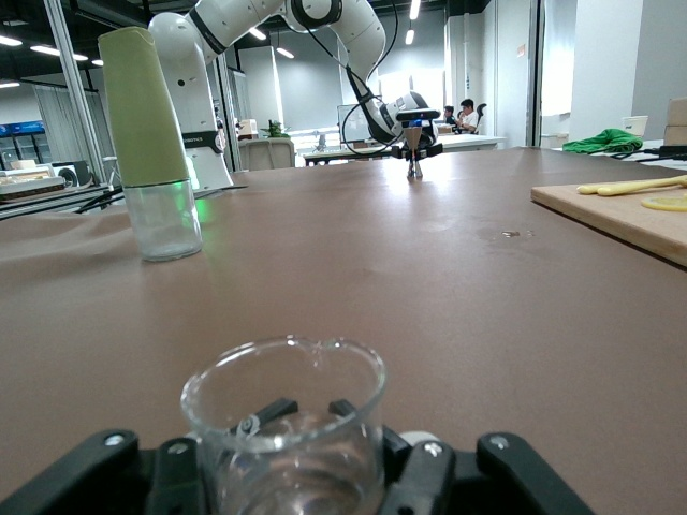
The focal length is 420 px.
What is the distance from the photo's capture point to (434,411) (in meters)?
0.176

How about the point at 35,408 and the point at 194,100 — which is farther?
the point at 194,100

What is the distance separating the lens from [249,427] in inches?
5.20

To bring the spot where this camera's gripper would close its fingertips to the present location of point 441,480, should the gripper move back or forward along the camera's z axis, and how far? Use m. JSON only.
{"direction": "back", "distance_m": 0.064}

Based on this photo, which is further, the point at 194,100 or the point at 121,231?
the point at 194,100

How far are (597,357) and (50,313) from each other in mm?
381

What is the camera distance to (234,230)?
57.9 cm

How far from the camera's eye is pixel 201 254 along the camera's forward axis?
46.4 cm

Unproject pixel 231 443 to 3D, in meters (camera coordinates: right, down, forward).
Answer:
(-0.031, 0.050, 0.112)

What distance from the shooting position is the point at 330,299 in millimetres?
306

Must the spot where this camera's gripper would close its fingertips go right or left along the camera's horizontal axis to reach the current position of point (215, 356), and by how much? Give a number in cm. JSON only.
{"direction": "left", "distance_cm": 6.5}

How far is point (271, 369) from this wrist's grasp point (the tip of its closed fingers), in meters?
0.068

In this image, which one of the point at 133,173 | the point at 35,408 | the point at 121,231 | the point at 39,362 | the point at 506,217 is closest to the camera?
the point at 35,408

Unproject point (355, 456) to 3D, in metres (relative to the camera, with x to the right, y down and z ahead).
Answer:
(0.003, 0.054, 0.113)

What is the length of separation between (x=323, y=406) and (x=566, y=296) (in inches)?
7.21

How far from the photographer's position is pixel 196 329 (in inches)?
10.87

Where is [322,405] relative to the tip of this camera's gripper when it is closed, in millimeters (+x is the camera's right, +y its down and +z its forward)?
(0, 8, 29)

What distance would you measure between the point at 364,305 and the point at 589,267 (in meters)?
0.181

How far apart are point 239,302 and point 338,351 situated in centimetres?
11.7

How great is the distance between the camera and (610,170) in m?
0.818

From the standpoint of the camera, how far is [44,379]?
0.752 ft

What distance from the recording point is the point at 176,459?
10.7 cm

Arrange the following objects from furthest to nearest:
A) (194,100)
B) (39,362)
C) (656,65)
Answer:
1. (656,65)
2. (194,100)
3. (39,362)

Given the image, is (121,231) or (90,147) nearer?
(121,231)

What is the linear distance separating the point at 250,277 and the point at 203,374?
0.517ft

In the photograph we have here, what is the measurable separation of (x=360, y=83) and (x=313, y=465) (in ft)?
3.231

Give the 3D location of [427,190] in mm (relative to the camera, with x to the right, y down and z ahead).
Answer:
(151, -129, 775)
